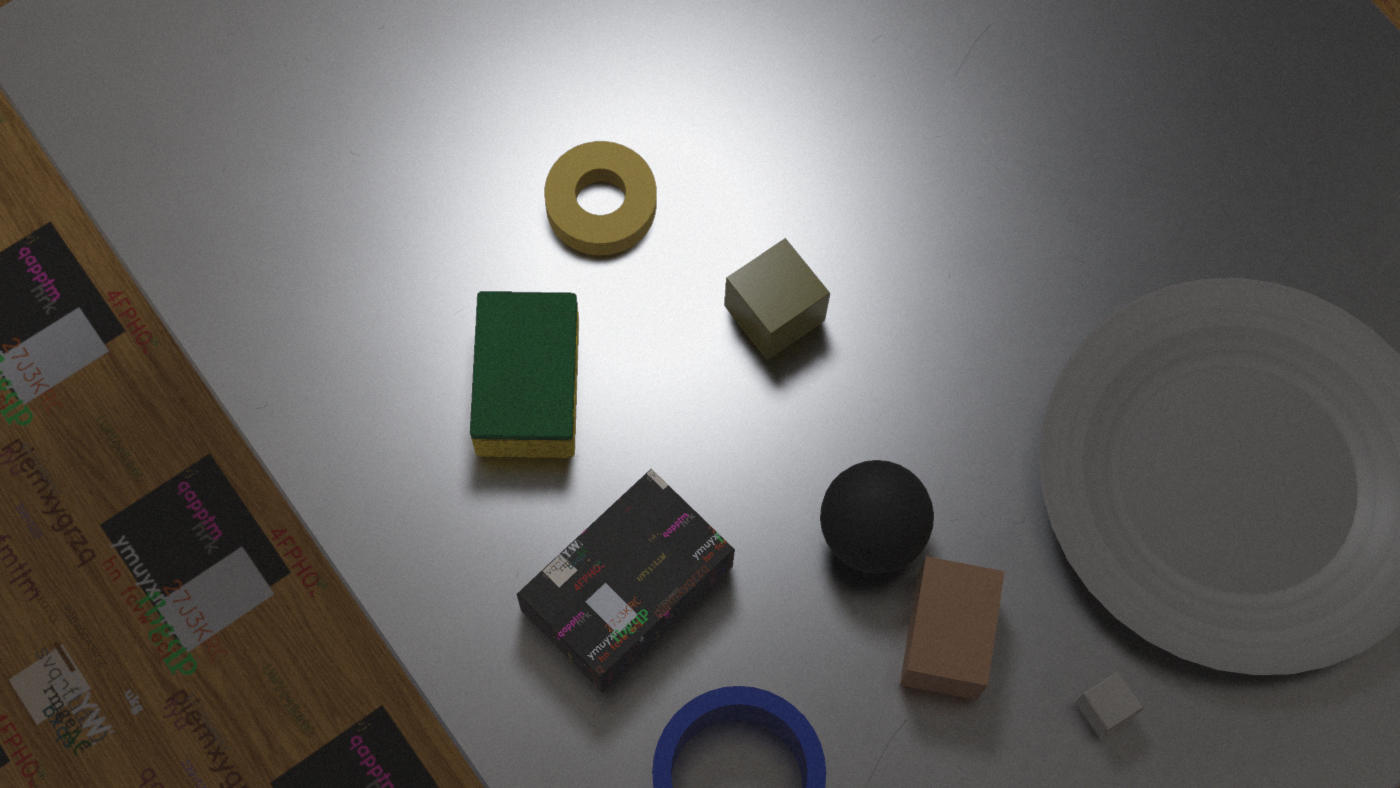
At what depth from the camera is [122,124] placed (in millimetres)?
1323

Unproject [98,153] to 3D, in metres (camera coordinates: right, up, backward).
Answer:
(-0.385, 0.154, -1.315)

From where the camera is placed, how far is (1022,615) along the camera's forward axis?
1.222 metres

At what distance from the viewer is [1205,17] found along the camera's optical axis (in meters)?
1.362

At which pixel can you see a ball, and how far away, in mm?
[877, 516], 1173 mm

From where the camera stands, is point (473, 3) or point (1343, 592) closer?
point (1343, 592)

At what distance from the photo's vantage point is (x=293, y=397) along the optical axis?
126.1 cm

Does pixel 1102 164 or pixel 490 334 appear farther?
pixel 1102 164

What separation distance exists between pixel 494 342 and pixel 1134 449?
15.55 inches

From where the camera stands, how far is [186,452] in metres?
1.960

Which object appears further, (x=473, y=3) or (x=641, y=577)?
(x=473, y=3)

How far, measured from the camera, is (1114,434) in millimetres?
1255

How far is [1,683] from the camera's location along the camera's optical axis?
74.09 inches

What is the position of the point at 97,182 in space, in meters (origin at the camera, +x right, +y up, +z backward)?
(-0.384, 0.135, -1.308)

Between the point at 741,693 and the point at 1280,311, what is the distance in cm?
41.9

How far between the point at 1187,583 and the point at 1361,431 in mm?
149

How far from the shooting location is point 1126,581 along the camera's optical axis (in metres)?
1.216

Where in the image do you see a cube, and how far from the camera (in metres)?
[776, 298], 1.240 metres

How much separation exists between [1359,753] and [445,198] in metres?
0.651
